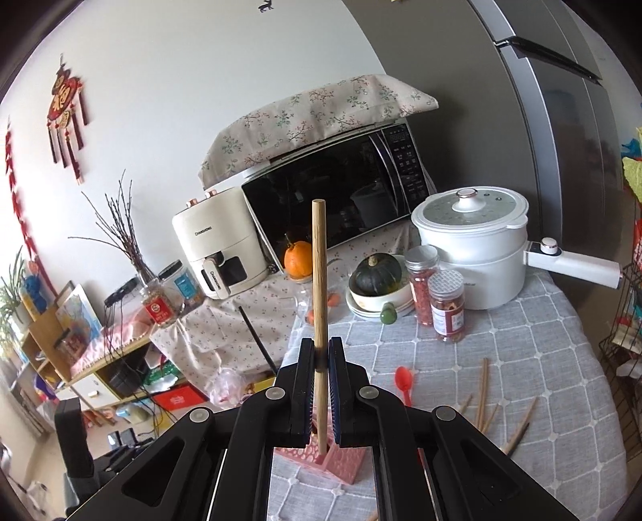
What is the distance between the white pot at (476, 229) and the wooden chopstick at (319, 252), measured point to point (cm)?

30.6

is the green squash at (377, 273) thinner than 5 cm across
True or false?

false

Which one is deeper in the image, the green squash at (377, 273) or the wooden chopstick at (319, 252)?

green squash

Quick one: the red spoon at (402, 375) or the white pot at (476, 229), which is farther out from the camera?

red spoon

